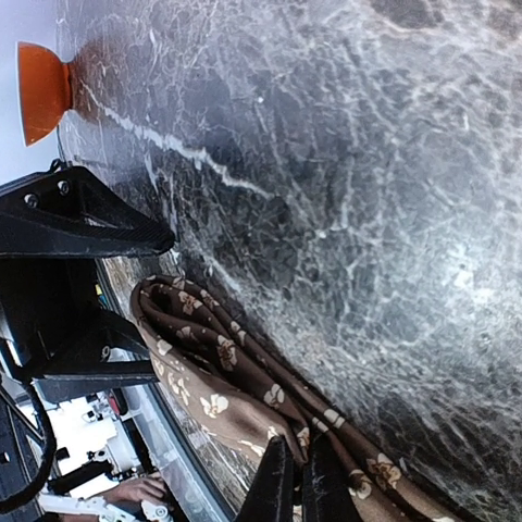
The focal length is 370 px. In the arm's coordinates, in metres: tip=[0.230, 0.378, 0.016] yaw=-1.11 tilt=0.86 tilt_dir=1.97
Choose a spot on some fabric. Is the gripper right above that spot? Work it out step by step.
Fabric: at (245, 399)
Going straight down, the gripper lands at: (317, 437)
Offset right in the image ≈ -0.014 m
Offset up in the image ≈ 0.015 m
Image right, in the arm's axes = (cos(yaw), sin(yaw)) = (cos(-1.11), sin(-1.11)) = (0.445, -0.896)
Image up, in the arm's axes = (-sin(yaw), cos(yaw)) = (0.896, 0.445)
Move = offset right * image right + offset up * image up = -0.014 * (0.445, -0.896) + 0.015 * (0.896, 0.445) = (0.007, 0.019) m
Goal = tip + move = (0.230, 0.378) + (0.007, 0.019) = (0.237, 0.397) m
Distance to move = sqrt(0.007^2 + 0.019^2) = 0.02025 m
Lined up (within 0.02 m)? 0.02025 >= 0.02, so no
